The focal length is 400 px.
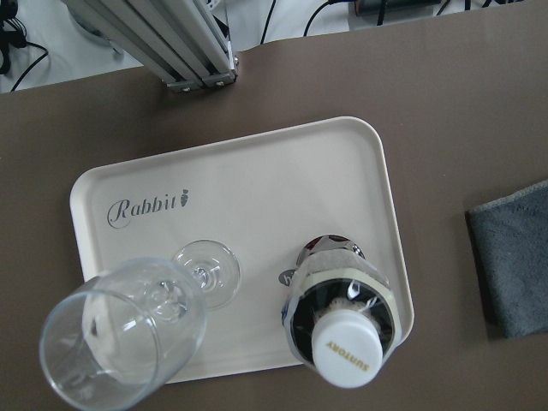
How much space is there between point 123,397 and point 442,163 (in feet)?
1.048

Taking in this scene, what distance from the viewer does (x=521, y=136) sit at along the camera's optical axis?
0.364 metres

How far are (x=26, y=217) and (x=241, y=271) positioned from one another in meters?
0.230

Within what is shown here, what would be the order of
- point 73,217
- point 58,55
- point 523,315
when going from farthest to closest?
1. point 58,55
2. point 73,217
3. point 523,315

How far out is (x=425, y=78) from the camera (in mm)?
371

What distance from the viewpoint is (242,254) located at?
38.8 cm

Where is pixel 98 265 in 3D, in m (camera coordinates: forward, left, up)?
(0.398, 0.178, -0.062)

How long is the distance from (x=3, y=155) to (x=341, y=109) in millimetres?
347

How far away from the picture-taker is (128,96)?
395 mm

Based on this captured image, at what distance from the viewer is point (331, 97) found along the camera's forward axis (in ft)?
1.243

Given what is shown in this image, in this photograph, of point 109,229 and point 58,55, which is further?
point 58,55

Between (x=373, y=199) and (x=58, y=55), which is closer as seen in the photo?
(x=373, y=199)

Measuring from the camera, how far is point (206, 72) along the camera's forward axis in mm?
349

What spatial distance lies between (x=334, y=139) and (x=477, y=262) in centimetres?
17.6

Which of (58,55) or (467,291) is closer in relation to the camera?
(467,291)

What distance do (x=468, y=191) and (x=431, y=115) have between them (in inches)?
3.12

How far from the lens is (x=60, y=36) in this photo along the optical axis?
506 mm

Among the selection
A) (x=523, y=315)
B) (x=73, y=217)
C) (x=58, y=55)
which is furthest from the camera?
(x=58, y=55)

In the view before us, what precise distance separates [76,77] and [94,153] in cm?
17.0

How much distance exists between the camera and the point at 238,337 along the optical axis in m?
0.389

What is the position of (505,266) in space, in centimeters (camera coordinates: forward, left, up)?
(35.5, -20.7, -5.6)

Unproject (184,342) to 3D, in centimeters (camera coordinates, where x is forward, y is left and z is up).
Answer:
(22.4, 5.1, -7.8)

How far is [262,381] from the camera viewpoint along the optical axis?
0.389 meters
